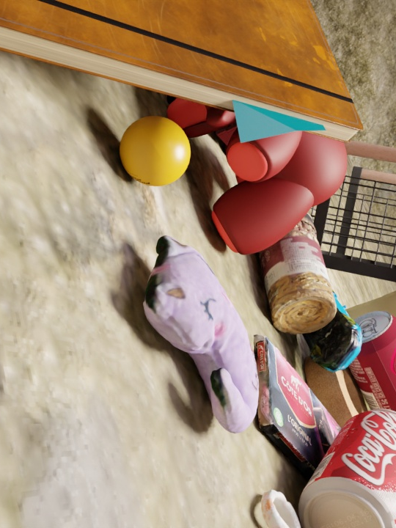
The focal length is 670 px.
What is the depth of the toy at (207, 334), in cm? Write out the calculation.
Edges: (156, 259), (257, 405)
Real size ≈ 9.3 cm
Size in pixels = √((257 - 156)² + (405 - 259)²) = 178 px
Depth = focal length · real size / size in pixels = 670 · 9.3 / 178 = 35.0 cm
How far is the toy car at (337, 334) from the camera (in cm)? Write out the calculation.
Edges: (350, 317), (316, 363)
Real size ≈ 5.1 cm
Size in pixels = √((350 - 316)² + (363 - 317)²) = 57 px
Depth = focal length · real size / size in pixels = 670 · 5.1 / 57 = 59.9 cm
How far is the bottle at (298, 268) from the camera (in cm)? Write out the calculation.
Edges: (298, 222), (321, 328)
Real size ≈ 9.5 cm
Size in pixels = √((321 - 298)² + (328 - 222)²) = 108 px
Depth = focal length · real size / size in pixels = 670 · 9.5 / 108 = 58.9 cm
